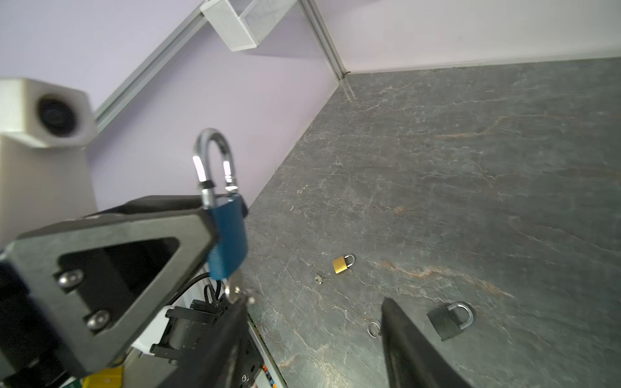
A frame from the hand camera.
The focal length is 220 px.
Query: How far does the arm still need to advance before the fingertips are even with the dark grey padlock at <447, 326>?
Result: Approx. 11.2 centimeters.
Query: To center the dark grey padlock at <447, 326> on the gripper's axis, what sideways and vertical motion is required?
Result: You'd move 17.5 centimeters right and 19.2 centimeters down.
